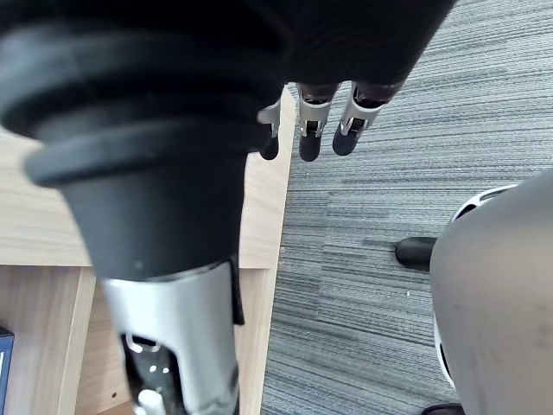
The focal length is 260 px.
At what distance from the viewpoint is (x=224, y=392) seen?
0.060m

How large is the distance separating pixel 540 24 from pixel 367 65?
80.9cm

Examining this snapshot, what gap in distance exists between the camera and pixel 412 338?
0.537 m

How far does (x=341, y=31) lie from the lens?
0.058 metres

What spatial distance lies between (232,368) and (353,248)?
0.600 meters

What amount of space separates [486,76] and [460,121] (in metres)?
0.112

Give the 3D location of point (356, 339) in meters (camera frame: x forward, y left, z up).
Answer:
(0.585, -0.196, -0.275)

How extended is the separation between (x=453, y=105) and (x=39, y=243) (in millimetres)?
763

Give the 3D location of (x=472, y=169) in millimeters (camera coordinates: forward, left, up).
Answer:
(548, -429, 99)

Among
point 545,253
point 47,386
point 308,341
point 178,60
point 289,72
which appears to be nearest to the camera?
point 178,60

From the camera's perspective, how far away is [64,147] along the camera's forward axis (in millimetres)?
43

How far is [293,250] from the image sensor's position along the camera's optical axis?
0.690m

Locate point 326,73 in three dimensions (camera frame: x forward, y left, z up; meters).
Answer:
(0.075, -0.016, 0.041)

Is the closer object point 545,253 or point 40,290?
point 545,253

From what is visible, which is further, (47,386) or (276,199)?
(276,199)

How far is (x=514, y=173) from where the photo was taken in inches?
20.30

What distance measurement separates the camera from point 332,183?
2.218 ft

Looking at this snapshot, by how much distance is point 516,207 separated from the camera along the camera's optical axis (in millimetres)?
142

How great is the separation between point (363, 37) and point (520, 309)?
0.148 meters

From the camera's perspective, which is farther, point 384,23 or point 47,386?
point 47,386

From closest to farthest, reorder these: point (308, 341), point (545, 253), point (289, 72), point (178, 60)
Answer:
point (178, 60) → point (289, 72) → point (545, 253) → point (308, 341)

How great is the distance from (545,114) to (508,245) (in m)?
0.609

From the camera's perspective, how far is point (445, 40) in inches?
24.20
